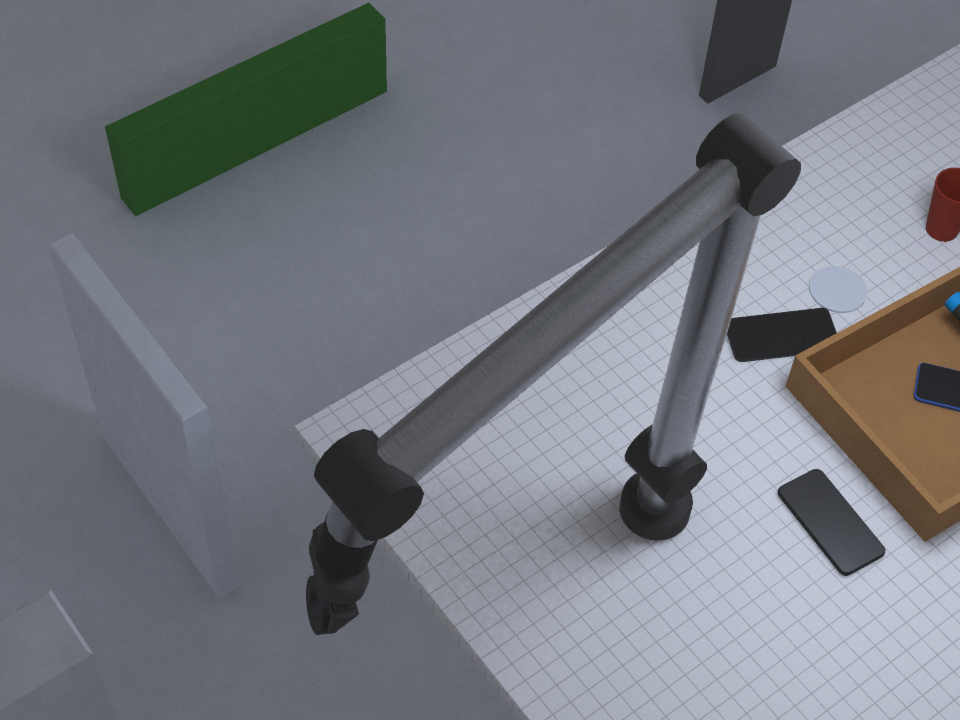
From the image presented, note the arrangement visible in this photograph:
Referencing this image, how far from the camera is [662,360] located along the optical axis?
7.760 ft

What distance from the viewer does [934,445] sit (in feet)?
7.512

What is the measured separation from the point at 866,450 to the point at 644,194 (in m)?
1.646

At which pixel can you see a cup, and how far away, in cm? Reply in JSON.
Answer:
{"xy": [945, 206], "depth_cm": 244.5}

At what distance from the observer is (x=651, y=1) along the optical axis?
4174 mm

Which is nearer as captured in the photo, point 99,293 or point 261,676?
point 99,293

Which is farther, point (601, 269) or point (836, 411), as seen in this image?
point (836, 411)

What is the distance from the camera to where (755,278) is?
8.072 ft

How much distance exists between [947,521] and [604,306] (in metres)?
0.817

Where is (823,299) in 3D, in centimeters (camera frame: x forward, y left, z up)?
(243.5, -51.3, 9.0)

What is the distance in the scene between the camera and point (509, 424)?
2.292 meters

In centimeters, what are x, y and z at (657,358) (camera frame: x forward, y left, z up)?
(236.7, -25.8, 0.2)

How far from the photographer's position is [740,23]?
149.42 inches

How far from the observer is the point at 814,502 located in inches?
87.52

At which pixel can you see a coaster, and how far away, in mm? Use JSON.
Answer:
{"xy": [838, 289], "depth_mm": 2447}

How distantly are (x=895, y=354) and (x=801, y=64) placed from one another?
1.836m

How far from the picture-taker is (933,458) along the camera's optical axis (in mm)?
2277

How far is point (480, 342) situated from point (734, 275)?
2.169ft

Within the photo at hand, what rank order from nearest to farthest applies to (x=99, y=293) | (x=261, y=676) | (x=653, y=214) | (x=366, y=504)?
(x=366, y=504) → (x=653, y=214) → (x=99, y=293) → (x=261, y=676)
